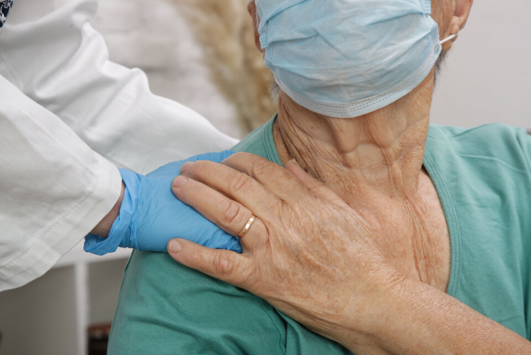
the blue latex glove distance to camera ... 535 millimeters
